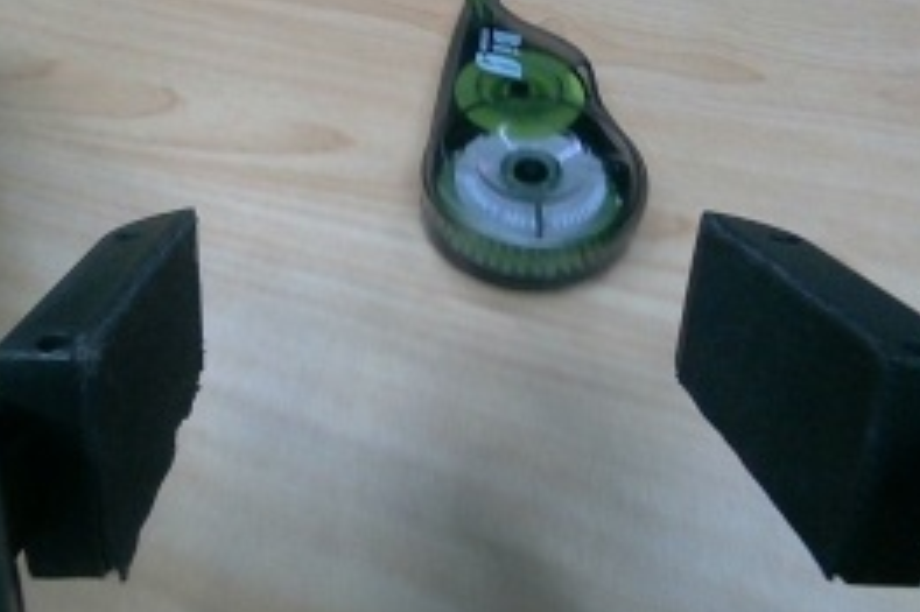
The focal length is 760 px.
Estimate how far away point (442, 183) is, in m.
0.170
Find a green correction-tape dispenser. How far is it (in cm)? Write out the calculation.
Position in the image: (533, 169)
Edges: (435, 116), (642, 168)
Apparent size = √((642 - 435)² + (168 - 116)²) = 213 px
True size ≈ 4.9 cm
Depth = focal length · true size / apparent size = 760 · 4.9 / 213 = 17.5 cm
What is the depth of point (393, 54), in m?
0.215
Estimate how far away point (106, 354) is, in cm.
7.0
